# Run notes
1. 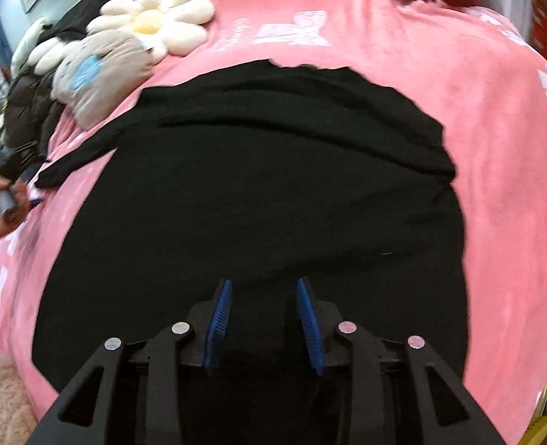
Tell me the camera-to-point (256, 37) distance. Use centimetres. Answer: 55.4 cm.
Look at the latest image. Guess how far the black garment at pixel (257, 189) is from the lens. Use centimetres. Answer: 18.8 cm.
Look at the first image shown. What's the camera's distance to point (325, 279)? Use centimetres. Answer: 14.8 cm.
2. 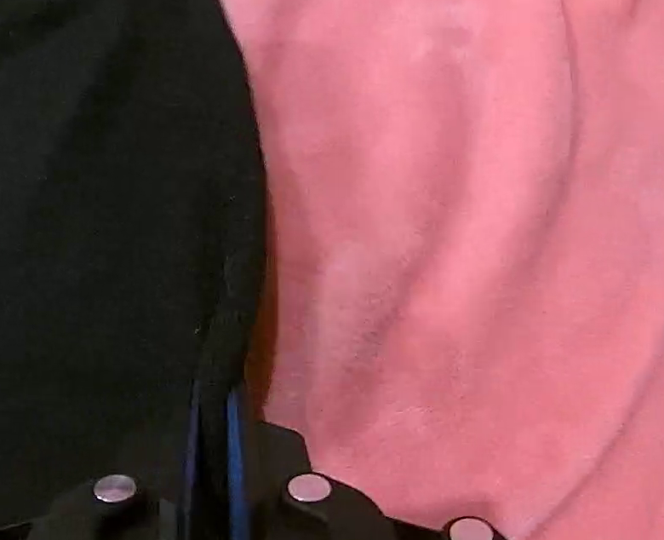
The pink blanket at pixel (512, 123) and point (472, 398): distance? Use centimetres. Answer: 10.3 cm.
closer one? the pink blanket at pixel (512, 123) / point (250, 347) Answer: Point (250, 347).
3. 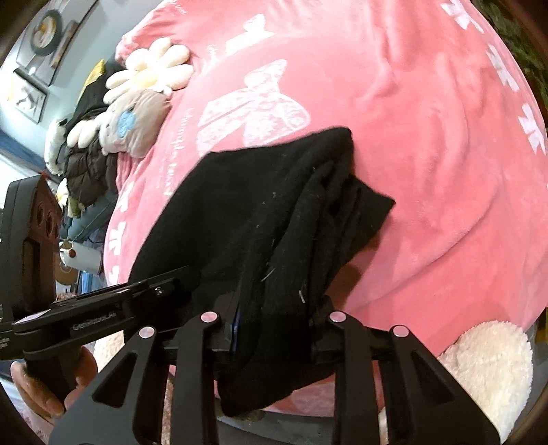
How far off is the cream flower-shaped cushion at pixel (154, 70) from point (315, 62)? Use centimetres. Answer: 92.9 cm.
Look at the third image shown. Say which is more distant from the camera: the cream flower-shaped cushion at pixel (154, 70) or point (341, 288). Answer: The cream flower-shaped cushion at pixel (154, 70).
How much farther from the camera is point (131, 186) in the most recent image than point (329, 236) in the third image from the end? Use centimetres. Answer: 44.4 cm.
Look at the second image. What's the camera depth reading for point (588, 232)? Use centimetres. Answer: 17.9 cm.
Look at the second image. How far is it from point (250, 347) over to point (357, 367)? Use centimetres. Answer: 3.3 cm.
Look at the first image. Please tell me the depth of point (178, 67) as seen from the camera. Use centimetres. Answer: 47.5 cm.
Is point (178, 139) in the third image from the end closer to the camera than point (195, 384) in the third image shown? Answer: No.
